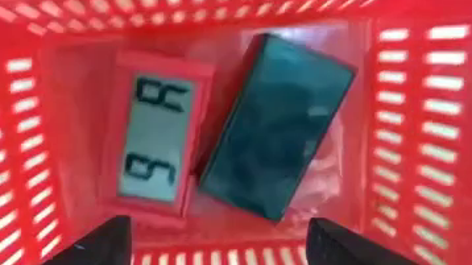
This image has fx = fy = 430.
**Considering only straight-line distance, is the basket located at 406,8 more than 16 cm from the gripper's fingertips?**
Nope.

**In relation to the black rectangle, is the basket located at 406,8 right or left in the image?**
Right.

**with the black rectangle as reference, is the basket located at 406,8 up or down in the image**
Up.

